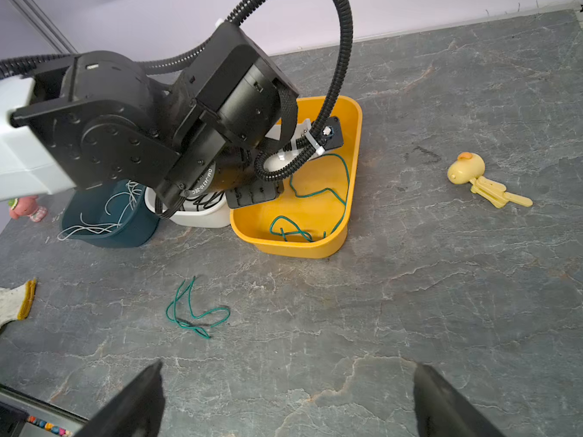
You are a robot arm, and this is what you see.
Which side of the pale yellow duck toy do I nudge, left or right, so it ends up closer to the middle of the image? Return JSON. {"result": "right"}
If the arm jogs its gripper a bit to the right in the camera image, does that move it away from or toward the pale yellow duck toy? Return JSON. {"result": "toward"}
